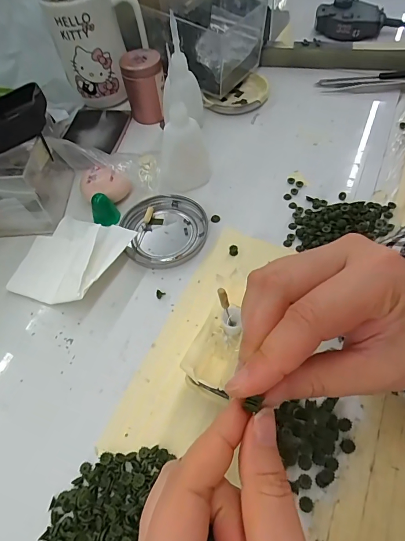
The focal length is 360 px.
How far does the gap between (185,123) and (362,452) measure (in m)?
0.277

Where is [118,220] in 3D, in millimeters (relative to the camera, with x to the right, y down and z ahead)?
(-80, -47, 345)

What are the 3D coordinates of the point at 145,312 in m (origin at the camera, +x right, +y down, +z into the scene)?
(-0.046, 0.034, 0.288)

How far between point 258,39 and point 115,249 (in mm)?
320

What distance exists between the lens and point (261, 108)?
1.381 ft

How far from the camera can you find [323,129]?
0.396 m

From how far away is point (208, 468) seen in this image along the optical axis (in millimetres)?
136

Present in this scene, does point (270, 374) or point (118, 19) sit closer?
point (270, 374)

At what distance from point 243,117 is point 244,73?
7.9cm

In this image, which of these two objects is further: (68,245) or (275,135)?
(275,135)

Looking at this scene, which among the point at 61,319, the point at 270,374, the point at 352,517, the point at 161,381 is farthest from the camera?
the point at 61,319

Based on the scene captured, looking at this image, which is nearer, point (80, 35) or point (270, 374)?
point (270, 374)

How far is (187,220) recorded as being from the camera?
0.337 metres

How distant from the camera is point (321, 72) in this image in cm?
45.1

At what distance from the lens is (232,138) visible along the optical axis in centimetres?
39.9

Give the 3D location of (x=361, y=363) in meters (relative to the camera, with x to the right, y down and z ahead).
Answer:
(0.070, 0.041, 0.160)

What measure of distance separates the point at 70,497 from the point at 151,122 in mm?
377

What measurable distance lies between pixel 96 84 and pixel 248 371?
401 millimetres

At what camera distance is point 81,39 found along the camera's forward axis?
1.262ft

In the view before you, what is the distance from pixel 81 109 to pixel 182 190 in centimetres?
20.0

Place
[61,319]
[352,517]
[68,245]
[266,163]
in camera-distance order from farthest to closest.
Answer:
[266,163] > [68,245] > [61,319] > [352,517]

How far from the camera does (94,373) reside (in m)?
0.264

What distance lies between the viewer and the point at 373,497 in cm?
20.9
